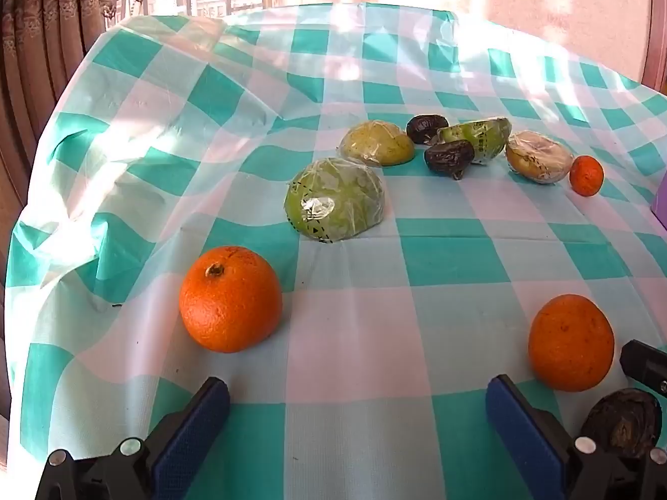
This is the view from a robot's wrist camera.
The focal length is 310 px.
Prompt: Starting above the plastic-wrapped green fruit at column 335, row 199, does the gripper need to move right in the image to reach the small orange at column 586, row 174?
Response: yes

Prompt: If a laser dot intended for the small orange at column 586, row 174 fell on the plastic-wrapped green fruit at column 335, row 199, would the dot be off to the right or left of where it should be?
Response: left

